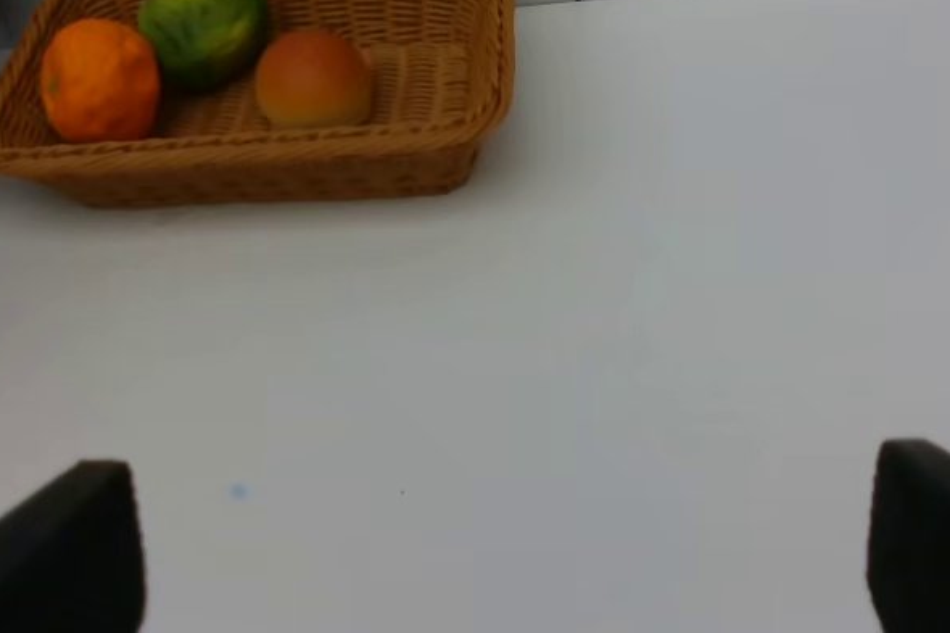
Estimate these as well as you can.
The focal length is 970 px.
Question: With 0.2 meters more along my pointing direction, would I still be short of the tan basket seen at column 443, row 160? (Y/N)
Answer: Y

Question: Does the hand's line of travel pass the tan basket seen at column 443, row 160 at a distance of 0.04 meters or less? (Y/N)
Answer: N

